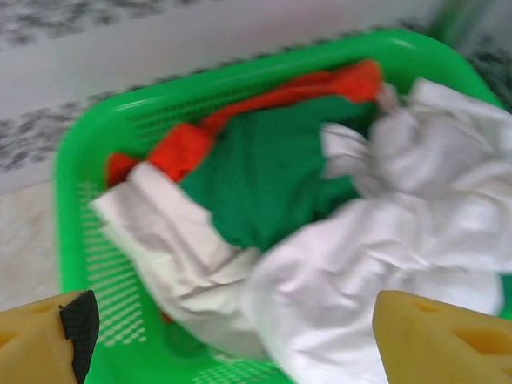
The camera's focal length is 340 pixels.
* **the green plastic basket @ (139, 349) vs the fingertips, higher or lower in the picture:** lower
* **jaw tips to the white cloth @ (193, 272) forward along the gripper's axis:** 162 mm
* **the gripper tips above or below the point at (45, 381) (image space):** above
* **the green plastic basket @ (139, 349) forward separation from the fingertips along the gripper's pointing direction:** 117 mm
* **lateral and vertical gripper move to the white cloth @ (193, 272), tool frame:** 34 mm left / 129 mm down
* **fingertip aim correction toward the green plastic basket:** 75 mm left / 169 mm down
